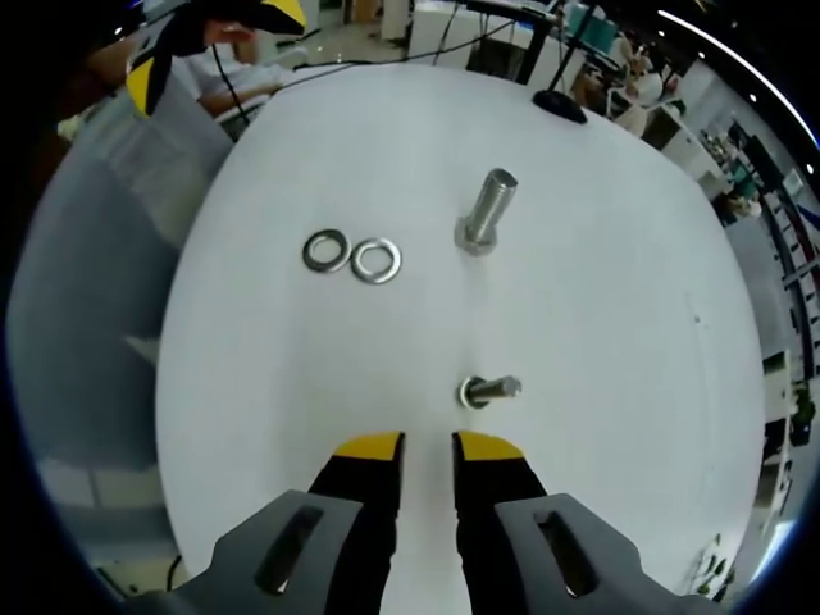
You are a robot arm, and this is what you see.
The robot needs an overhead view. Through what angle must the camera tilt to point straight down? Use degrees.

21

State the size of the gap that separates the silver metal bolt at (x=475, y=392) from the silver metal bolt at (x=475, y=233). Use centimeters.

9

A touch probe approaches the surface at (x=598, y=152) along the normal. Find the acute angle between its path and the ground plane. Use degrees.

90

